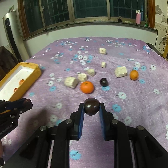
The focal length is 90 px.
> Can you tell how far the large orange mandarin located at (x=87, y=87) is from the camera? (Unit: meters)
0.209 meters
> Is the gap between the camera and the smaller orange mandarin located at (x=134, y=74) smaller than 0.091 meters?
nope
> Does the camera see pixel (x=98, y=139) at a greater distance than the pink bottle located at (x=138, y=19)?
nope
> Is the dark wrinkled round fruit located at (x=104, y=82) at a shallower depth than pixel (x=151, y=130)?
nope
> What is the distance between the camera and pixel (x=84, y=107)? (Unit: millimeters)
107 millimeters
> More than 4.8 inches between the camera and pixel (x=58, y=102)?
yep
